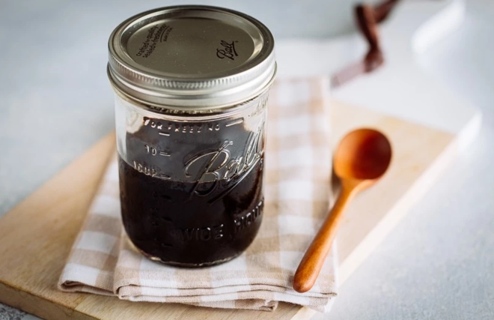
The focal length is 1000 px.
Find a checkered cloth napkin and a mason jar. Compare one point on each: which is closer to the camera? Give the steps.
Checkered cloth napkin: pixel (269, 245), depth ≈ 60.4 cm
Mason jar: pixel (191, 131), depth ≈ 52.9 cm
Depths: 52.9 < 60.4
Closer: mason jar
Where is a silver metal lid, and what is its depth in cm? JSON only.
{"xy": [191, 58], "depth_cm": 53.5}
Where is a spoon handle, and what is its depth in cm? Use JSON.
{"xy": [322, 242], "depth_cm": 58.0}
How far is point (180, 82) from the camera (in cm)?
50.8
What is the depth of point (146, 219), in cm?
56.8
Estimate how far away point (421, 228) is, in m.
0.66
